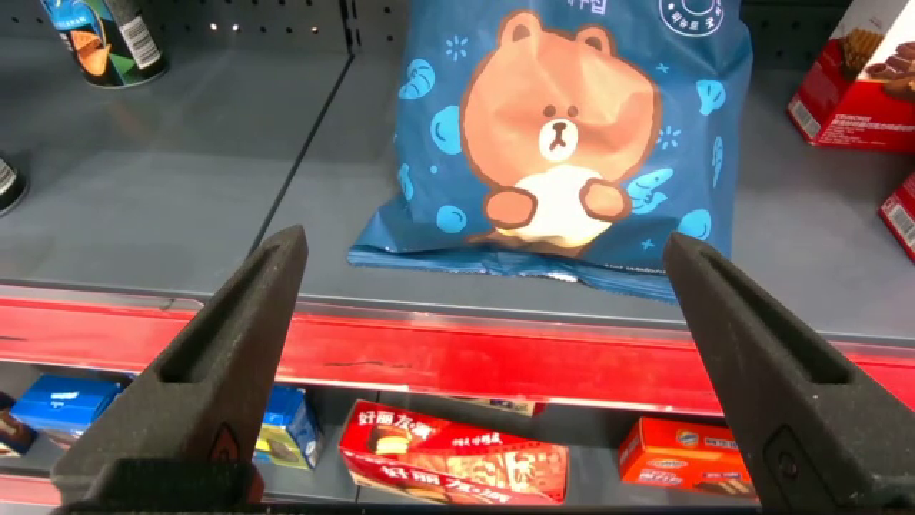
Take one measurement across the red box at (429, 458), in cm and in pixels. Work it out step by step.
Actual span: about 21.8 cm
Edges: (341, 438), (564, 489)
Span in the image = sqrt((564 - 341)^2 + (489 - 438)^2) = 229 px
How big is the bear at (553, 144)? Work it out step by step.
Actual span: about 8.7 cm
Edges: (531, 250), (579, 28)
Span in the image = sqrt((579 - 531)^2 + (250 - 28)^2) = 227 px
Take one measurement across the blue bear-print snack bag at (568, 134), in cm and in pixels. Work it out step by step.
Actual span: about 14.3 cm
Edges: (397, 114), (737, 154)
Span in the image = sqrt((737 - 397)^2 + (154 - 114)^2) = 342 px
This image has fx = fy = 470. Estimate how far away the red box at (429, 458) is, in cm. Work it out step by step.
Depth = focal length * actual span / span in the image = 470 * 21.8 / 229 = 44.7 cm
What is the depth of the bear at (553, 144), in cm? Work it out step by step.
Depth = focal length * actual span / span in the image = 470 * 8.7 / 227 = 18.0 cm
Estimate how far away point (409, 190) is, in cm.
20.2
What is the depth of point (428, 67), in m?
0.180
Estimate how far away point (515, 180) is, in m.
0.183
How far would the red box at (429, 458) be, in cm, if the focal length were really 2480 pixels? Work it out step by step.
Depth = focal length * actual span / span in the image = 2480 * 21.8 / 229 = 236.1 cm
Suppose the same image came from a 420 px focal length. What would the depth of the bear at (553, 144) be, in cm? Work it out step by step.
Depth = focal length * actual span / span in the image = 420 * 8.7 / 227 = 16.1 cm
